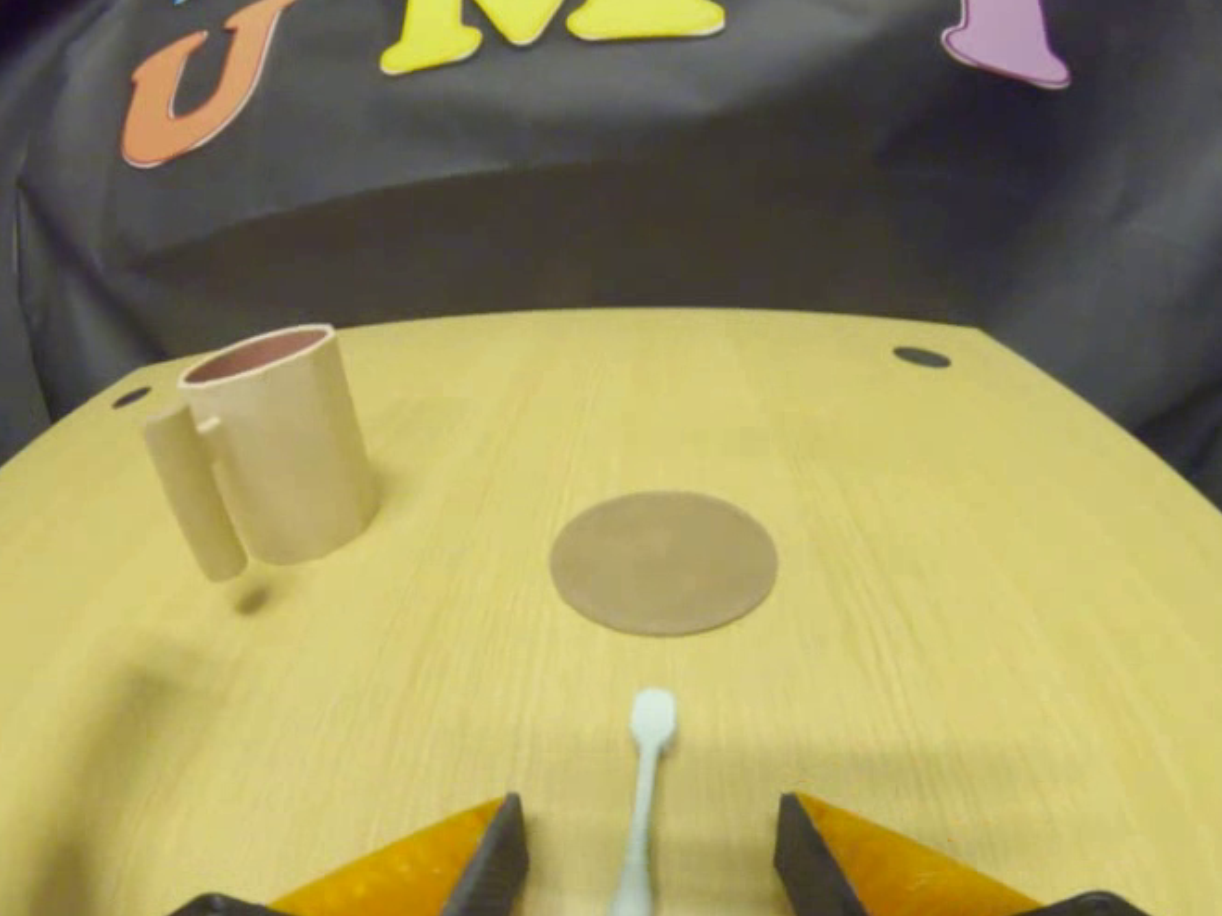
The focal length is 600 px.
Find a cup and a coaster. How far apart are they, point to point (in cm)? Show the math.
Cup: at (280, 442), depth ~ 20.1 cm
Coaster: at (662, 562), depth ~ 23.9 cm
Gap across the image ~ 16.3 cm
Depth gap = 23.9 - 20.1 = 3.8 cm
Straight-line distance = sqrt(gap across the image**2 + depth gap**2) = sqrt(16.3**2 + 3.8**2) = 16.7 cm
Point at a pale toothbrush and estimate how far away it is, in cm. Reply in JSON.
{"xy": [629, 902], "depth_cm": 12.0}
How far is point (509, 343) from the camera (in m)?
0.49
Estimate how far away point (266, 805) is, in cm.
13.9
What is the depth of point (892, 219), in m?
0.47
